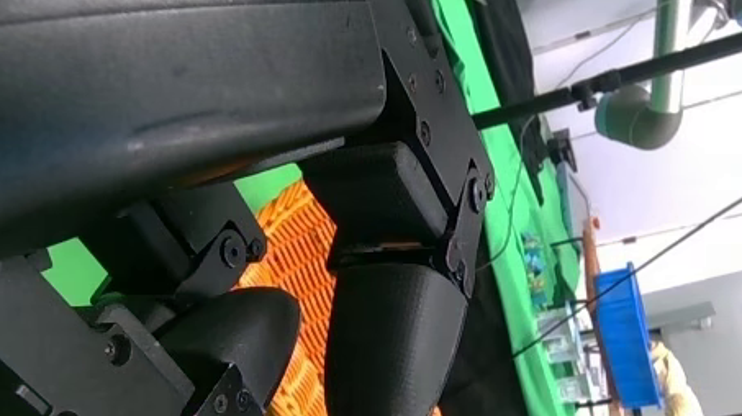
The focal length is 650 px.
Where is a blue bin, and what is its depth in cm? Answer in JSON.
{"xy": [621, 310], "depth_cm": 116.5}
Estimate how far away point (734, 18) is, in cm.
152.9
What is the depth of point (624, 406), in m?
1.227
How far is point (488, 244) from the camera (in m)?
1.019
